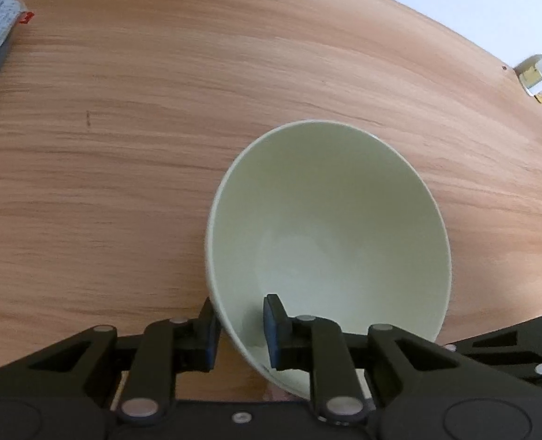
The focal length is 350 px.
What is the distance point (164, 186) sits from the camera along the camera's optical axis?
178 mm

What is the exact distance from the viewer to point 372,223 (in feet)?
0.515

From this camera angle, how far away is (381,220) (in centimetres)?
15.6

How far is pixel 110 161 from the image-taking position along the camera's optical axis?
0.560 feet

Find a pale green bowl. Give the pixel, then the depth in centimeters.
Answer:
(337, 236), 15.8 centimeters

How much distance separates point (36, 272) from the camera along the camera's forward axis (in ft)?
0.469

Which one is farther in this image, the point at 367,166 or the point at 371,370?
the point at 367,166

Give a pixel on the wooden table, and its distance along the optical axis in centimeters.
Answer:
[102,179], 16.7 centimeters

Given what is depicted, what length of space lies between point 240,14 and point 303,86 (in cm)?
7.8

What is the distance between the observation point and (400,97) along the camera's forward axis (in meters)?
0.262

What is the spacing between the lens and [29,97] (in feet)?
0.528

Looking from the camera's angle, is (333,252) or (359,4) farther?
(359,4)

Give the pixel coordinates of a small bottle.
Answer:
[538, 75]

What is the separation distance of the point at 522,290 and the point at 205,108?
32.4cm

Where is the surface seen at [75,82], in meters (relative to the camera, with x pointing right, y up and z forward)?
(-0.118, 0.084, 0.173)

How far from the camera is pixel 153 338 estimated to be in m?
0.084

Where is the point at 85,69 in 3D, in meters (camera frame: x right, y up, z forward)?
(-0.114, 0.095, 0.178)

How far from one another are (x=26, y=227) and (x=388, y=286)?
0.605ft

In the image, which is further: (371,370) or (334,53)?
(334,53)

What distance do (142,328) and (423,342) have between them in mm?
129
